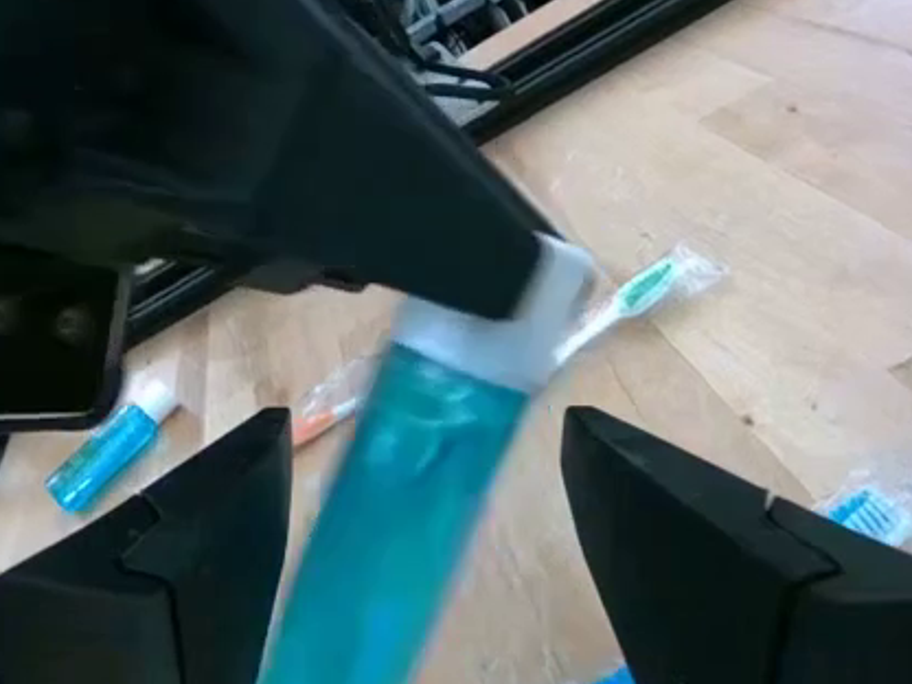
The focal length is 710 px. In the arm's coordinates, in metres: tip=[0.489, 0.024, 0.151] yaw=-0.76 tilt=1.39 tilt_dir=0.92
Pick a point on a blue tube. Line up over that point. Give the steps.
Blue tube: pixel (439, 419)
Going straight down, the gripper lands at: (427, 433)
Offset right in the picture ≈ 0.007 m
Offset up in the picture ≈ -0.014 m
Picture right, in the arm's axes = (cos(yaw), sin(yaw)) = (cos(-0.76), sin(-0.76)) = (0.725, -0.689)
Picture up, in the arm's axes = (-sin(yaw), cos(yaw)) = (0.689, 0.725)
Move = offset right × picture right + offset up × picture up = 0.007 × (0.725, -0.689) + (-0.014) × (0.689, 0.725) = (-0.005, -0.015) m
Goal = tip + move = (0.489, 0.024) + (-0.005, -0.015) = (0.484, 0.009) m
Distance to move = √((-0.005)² + (-0.015)²) = 0.016 m
Lined up already (within 0.02 m)? 0.016 < 0.02, so yes
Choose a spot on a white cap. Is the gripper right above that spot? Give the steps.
White cap: pixel (152, 397)
Going straight down, the gripper lands at: (427, 433)
Offset right in the picture ≈ -0.225 m
Offset up in the picture ≈ 0.260 m
Picture right, in the arm's axes = (cos(yaw), sin(yaw)) = (cos(-0.76), sin(-0.76)) = (0.725, -0.689)
Picture up, in the arm's axes = (-sin(yaw), cos(yaw)) = (0.689, 0.725)
Move = offset right × picture right + offset up × picture up = -0.225 × (0.725, -0.689) + 0.260 × (0.689, 0.725) = (0.016, 0.344) m
Goal = tip + move = (0.489, 0.024) + (0.016, 0.344) = (0.505, 0.368) m
Distance to move = √(0.016² + 0.344²) = 0.344 m
Lined up (within 0.02 m)? 0.344 ≥ 0.02, so no
